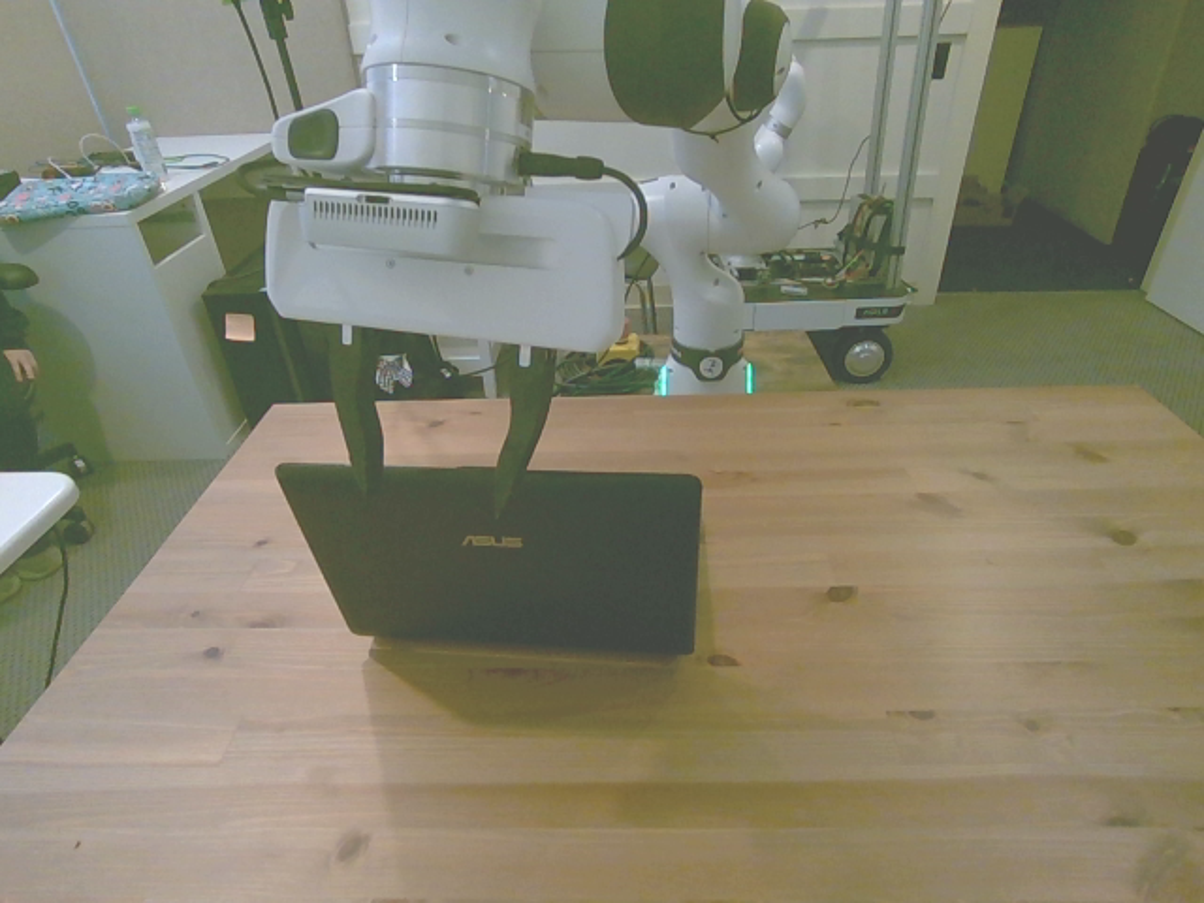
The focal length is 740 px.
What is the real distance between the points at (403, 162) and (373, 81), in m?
0.04
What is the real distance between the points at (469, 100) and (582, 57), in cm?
9.0
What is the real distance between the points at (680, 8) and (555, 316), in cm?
16.6
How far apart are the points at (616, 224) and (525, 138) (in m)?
0.06
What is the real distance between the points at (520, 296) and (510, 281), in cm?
0.9
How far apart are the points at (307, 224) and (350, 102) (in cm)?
7.2
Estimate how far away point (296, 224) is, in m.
0.39
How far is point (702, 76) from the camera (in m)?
0.39
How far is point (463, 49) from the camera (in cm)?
33.4
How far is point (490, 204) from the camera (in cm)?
36.4
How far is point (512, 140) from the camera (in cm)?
35.8
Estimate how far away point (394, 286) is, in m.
0.39
